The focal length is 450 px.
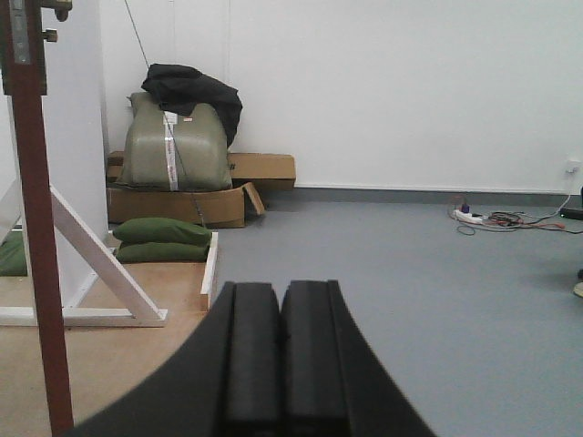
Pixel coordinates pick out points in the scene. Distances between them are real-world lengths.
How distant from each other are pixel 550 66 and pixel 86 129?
9.528 feet

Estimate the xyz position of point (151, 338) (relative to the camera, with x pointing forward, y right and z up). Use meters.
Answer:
(1.593, -0.459, -0.497)

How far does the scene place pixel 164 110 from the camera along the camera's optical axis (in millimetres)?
2639

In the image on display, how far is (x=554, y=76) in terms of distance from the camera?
119.55 inches

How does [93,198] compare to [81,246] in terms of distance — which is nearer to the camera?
[81,246]

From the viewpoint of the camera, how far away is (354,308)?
6.133 feet

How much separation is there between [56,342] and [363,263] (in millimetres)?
1687

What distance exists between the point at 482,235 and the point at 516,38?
1330mm

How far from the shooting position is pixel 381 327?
1.751 meters

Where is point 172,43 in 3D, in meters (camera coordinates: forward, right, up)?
(2.856, -0.690, 0.981)

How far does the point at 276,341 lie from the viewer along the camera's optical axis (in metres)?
0.093

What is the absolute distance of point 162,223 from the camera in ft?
7.039

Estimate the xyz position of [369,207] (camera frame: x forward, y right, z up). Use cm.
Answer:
(314.6, 61.7, -6.5)

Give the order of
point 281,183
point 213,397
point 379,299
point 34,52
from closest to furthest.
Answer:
point 213,397, point 34,52, point 379,299, point 281,183

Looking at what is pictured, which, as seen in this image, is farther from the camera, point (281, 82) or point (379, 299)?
point (281, 82)

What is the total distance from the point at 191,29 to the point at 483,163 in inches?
86.17

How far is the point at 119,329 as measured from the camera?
1639 millimetres

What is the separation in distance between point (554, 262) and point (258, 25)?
2.191 metres

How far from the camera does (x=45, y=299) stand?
0.797m

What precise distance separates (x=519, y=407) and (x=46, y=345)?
1.330 meters

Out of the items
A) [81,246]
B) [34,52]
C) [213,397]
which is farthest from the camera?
[81,246]

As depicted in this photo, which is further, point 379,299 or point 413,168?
point 413,168

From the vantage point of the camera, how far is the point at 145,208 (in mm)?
2572
